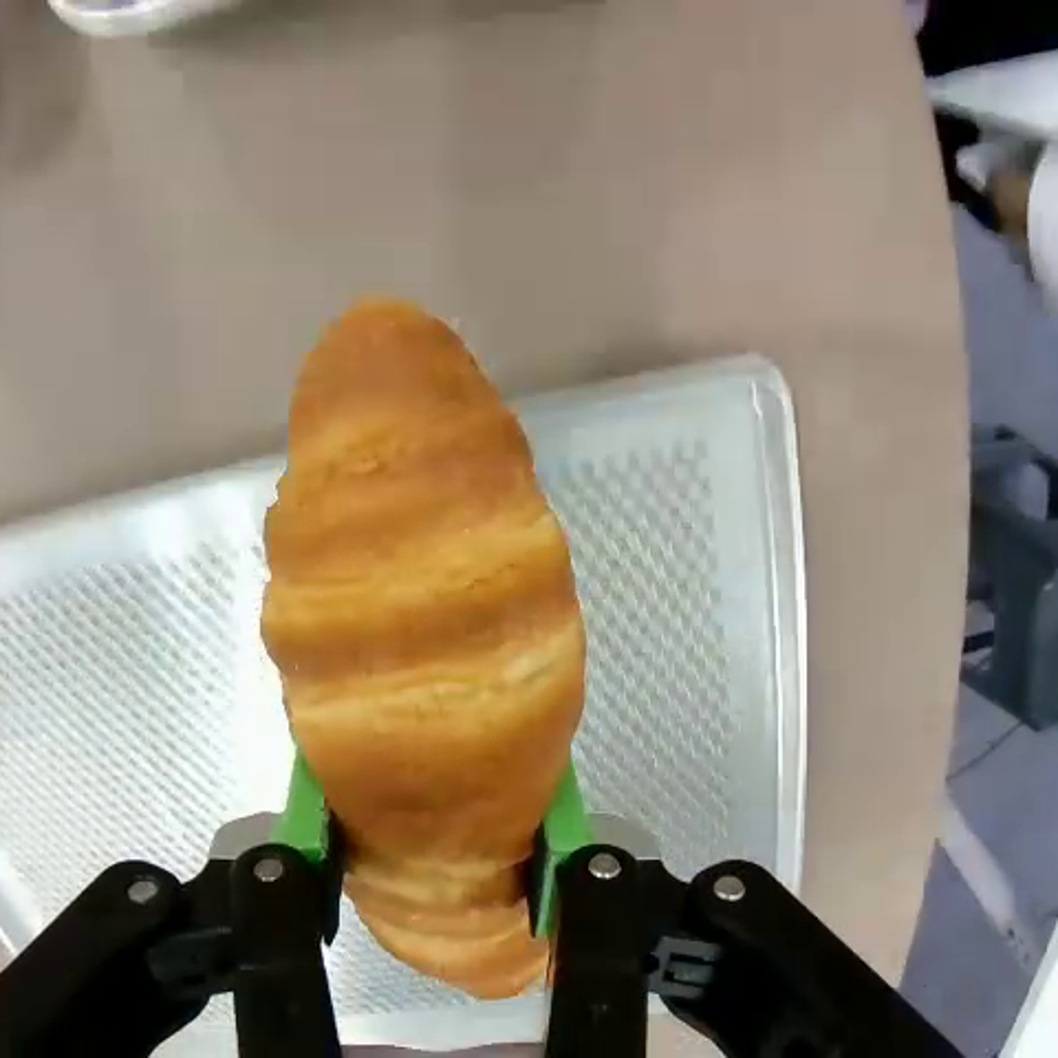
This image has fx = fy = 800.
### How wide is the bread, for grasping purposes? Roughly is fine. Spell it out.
five centimetres

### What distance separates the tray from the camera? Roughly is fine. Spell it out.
thirty centimetres

